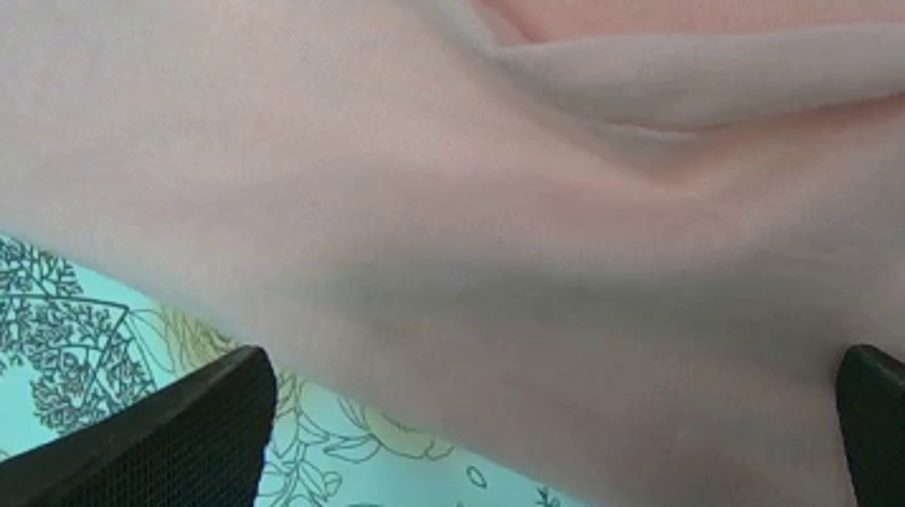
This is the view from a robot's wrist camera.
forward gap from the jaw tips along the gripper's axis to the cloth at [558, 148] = 4 cm
